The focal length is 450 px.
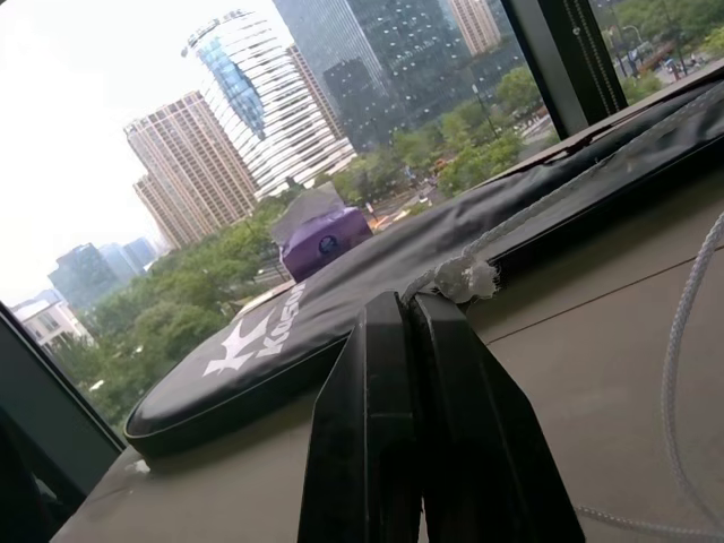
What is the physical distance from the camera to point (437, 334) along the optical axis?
7.5 centimetres

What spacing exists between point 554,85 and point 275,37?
0.840 m

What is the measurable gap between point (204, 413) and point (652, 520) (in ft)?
0.812

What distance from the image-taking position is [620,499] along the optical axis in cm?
9.9

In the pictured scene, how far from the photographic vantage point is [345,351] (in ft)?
0.244

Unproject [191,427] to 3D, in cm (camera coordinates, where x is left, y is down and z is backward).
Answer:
(11.0, 9.8, -28.4)

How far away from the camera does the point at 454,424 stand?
0.062 meters

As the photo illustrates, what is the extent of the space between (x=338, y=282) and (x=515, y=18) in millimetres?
819

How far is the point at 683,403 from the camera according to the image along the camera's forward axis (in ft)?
0.394

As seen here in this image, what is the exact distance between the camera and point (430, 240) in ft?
1.040

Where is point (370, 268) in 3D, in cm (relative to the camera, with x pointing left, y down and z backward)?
(-0.5, -0.4, -32.9)

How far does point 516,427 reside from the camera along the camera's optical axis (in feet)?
0.203

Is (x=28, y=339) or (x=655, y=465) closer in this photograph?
(x=655, y=465)

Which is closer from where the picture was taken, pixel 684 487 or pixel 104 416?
pixel 684 487

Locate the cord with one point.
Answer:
(524,215)

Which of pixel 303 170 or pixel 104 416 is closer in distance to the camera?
pixel 104 416

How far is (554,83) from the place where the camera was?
0.867 m

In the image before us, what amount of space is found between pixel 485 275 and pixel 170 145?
1.394m
